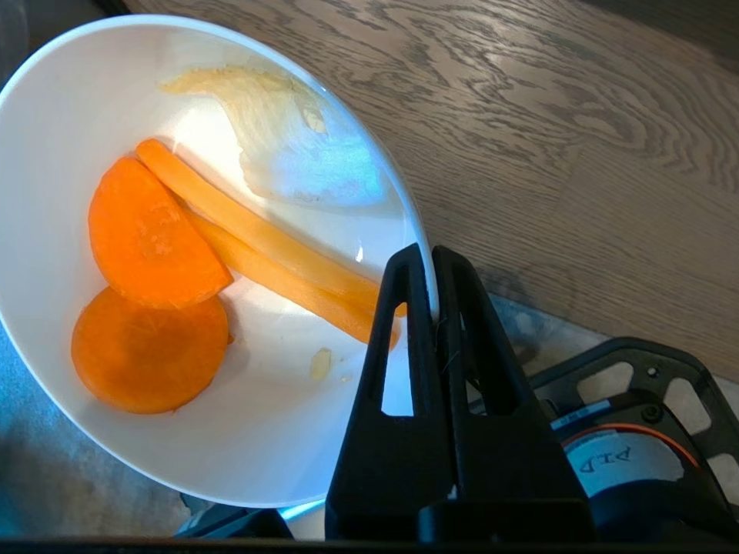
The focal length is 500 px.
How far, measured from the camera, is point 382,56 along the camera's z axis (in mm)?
706

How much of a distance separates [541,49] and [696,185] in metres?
0.302

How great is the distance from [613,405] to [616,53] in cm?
56.9

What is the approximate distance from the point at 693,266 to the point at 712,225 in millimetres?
68

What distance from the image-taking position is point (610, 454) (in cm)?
25.5

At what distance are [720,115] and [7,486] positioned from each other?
148.4cm

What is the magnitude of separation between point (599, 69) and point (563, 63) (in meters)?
0.050

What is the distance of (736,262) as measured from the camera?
2.381ft

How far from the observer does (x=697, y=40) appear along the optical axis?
644mm

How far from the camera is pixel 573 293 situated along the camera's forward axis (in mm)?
792

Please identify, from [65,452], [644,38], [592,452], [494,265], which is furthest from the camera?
[65,452]

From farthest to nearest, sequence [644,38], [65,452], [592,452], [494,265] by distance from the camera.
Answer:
[65,452] > [494,265] > [644,38] > [592,452]

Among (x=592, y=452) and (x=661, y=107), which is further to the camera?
(x=661, y=107)

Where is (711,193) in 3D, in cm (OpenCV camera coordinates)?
(50.3, -12.2, 70.0)

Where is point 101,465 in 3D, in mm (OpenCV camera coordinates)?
(-541, 381, 1014)

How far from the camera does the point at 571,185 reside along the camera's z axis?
28.62 inches

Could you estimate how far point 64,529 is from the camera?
1.078 metres

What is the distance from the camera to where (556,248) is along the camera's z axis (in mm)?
774

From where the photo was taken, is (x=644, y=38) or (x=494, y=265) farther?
(x=494, y=265)

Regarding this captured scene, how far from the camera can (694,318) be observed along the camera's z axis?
763mm

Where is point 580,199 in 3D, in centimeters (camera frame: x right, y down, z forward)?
(32.0, -11.6, 73.3)

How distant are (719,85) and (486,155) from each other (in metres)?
0.328

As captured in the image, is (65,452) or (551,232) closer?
(551,232)
